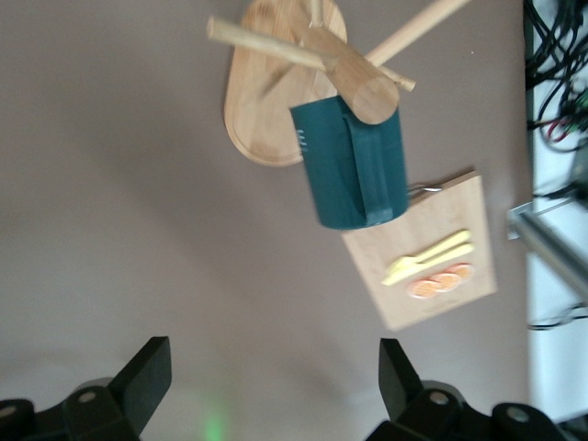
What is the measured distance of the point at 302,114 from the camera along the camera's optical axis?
0.685 ft

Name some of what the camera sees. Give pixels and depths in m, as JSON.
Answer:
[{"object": "rack", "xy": [266, 101], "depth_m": 0.449}, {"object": "cup", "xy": [354, 166], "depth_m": 0.205}]

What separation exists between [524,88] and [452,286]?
1.262ft

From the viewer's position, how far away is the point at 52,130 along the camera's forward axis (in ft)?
1.45

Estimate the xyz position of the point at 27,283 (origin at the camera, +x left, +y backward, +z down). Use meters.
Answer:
(0.447, -0.585, 0.098)

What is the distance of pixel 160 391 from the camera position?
14.0 cm

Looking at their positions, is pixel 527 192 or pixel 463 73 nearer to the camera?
pixel 463 73

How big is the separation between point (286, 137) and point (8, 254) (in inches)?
18.29

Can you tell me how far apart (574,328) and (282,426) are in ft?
2.81

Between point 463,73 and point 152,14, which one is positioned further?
point 463,73

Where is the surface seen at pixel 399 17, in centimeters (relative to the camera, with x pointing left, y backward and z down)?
(-12.2, -42.1, -24.6)

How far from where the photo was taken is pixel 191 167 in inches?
19.70

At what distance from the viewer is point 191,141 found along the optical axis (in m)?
0.48

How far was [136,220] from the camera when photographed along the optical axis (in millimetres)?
541

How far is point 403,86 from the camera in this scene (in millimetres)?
306

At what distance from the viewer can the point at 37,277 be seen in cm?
58.1

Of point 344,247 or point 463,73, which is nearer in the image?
point 463,73

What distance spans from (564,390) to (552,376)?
0.15 m
